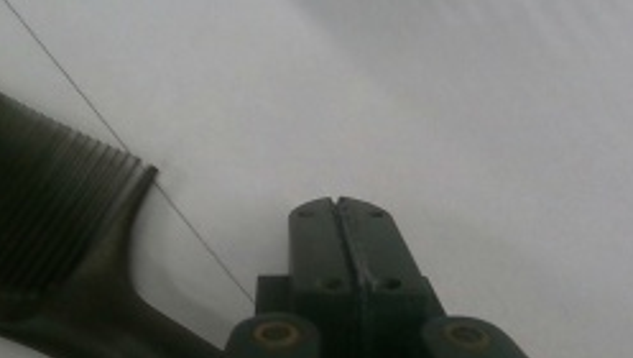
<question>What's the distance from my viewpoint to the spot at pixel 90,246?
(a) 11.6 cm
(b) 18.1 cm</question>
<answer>(a)</answer>
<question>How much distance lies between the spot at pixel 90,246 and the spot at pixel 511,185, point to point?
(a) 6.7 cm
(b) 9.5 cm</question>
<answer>(b)</answer>
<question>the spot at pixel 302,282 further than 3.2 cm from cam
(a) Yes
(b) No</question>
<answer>(a)</answer>
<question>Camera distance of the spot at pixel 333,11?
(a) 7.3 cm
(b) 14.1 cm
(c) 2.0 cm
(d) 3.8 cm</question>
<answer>(b)</answer>
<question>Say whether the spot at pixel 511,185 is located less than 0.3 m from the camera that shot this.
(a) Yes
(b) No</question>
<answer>(a)</answer>
